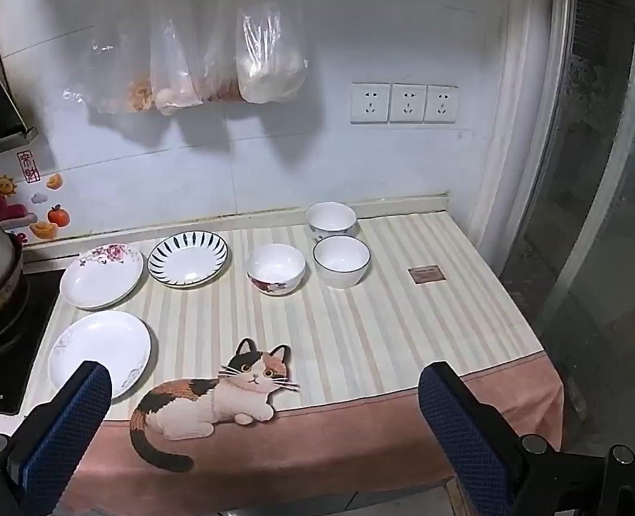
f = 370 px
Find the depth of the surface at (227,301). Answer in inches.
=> 28.0 inches or so.
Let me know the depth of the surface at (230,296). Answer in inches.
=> That's 28.6 inches.
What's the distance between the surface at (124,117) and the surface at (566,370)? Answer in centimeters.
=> I get 111.1 centimeters.
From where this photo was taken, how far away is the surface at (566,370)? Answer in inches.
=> It's roughly 26.7 inches from the lens.
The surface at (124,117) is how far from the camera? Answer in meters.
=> 0.648 meters.
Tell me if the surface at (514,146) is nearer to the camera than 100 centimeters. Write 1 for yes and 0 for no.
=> 1
